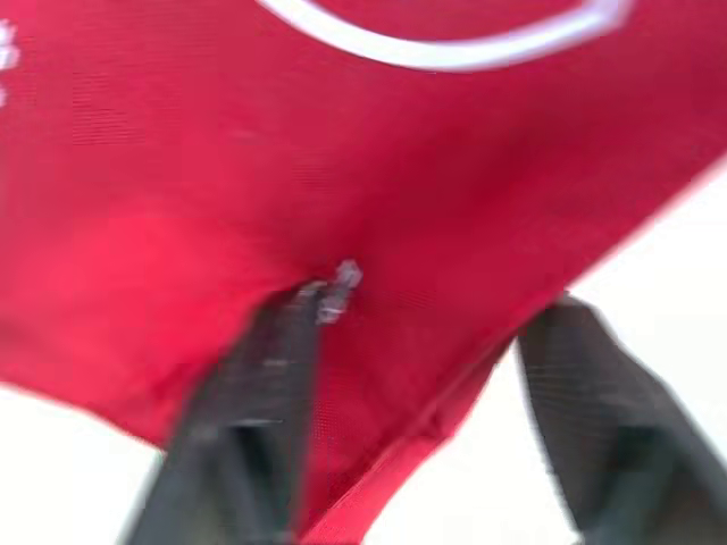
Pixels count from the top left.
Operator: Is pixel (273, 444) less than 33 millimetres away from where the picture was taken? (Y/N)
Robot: N
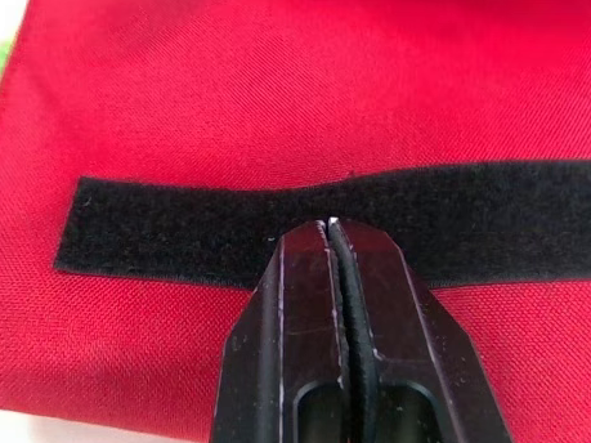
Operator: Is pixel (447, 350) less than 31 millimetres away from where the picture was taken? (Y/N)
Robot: N
